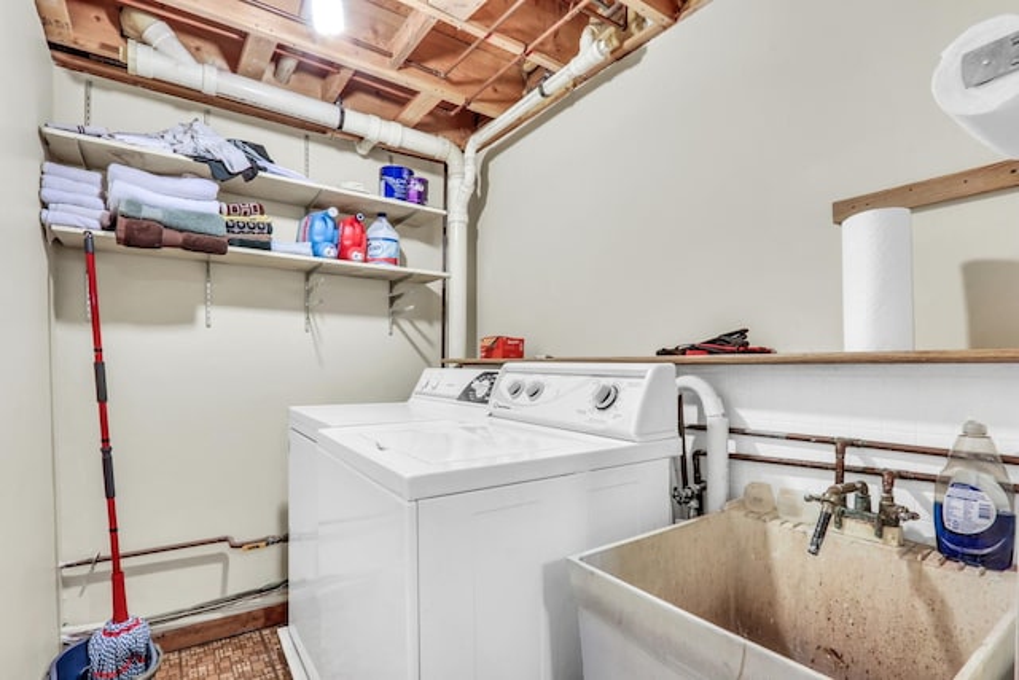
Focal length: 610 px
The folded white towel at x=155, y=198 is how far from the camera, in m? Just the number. 2.02
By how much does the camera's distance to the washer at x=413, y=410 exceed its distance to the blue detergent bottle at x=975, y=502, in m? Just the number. 1.05
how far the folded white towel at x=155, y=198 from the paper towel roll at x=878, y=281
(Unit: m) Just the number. 2.11
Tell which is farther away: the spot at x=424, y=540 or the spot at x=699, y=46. spot at x=699, y=46
